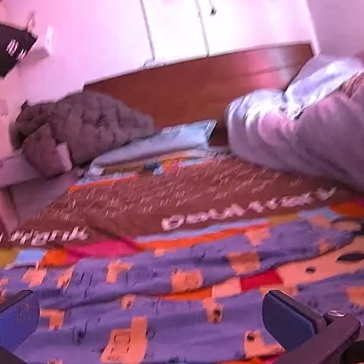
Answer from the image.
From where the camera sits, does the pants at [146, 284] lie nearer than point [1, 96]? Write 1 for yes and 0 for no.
1
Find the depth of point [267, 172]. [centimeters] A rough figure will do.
It's roughly 105cm from the lens.
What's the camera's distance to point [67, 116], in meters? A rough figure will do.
Its depth is about 1.68m.
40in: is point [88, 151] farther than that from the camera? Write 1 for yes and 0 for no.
1
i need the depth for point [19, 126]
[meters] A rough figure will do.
Roughly 1.82m from the viewpoint.
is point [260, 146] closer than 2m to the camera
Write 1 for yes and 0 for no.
1
